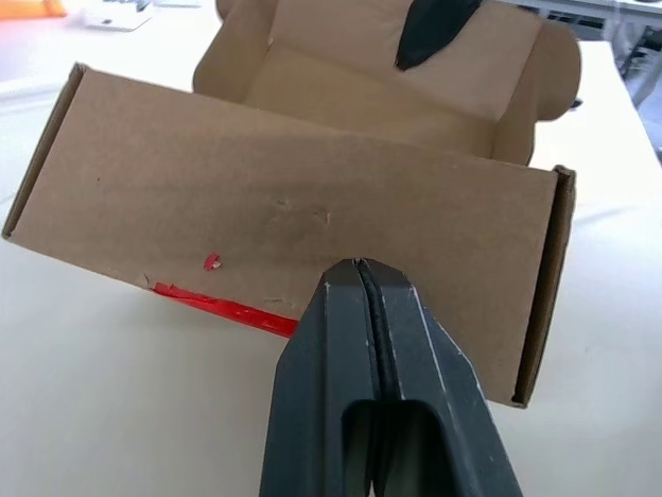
<question>How much distance lies between the box at (289, 221) and point (520, 360), point to point? Tell me briefly.</question>
<answer>About 6.6 cm.</answer>
<question>How much distance lies between point (259, 21) and point (109, 144), point to point? Tell me briefly.</question>
<answer>About 17.2 cm.</answer>
<question>How much distance lies between point (385, 212) and point (215, 309), point to point? Tell me briefly.</question>
<answer>About 5.1 cm.</answer>
<question>How much distance lies between point (368, 472) and point (522, 302), point to point? Tell me briefly.</question>
<answer>About 5.9 cm.</answer>
<question>Which one is less deep in the scene, point (259, 21) or the box at (289, 221)? Tell me briefly.</question>
<answer>Pretty sure it's the box at (289, 221).</answer>
<question>Point (522, 302) — depth? Tell me briefly.</question>
<answer>It's roughly 9.9 cm from the lens.</answer>
<question>Work out how far point (368, 472) is from the camera's viewpoint. Tell me briefly.</question>
<answer>About 6.1 cm.</answer>
<question>what is distance of point (520, 360) to the camera
Tell me briefly.</question>
<answer>It's roughly 9.7 cm from the lens.</answer>
